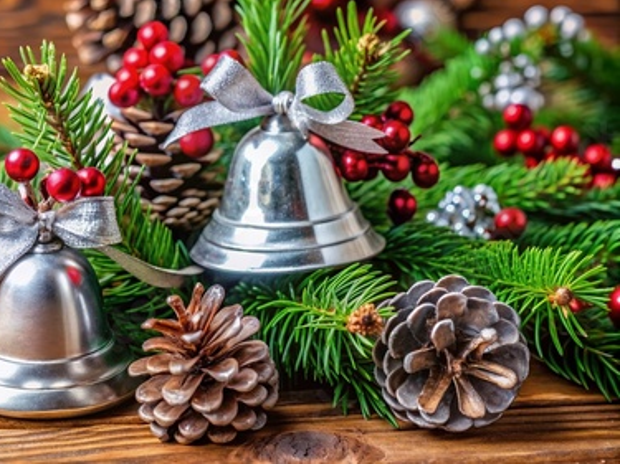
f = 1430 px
I'd like to know the width of the snow-dusted pine cone near (205, 372). A rough figure will do.
Answer:
5 centimeters
Where along the depth axis is the pine cone near (450, 355), counting from the camera? A rough figure will do.
Answer:
50 centimeters
The pine cone near (450, 355) — how wide is it in reality? A rough figure will do.
Answer:
5 centimeters
How far is it from the silver ribbon bow near (23, 236) over to the pine cone near (450, 355)? A rough figure will do.
Answer:
16 centimeters
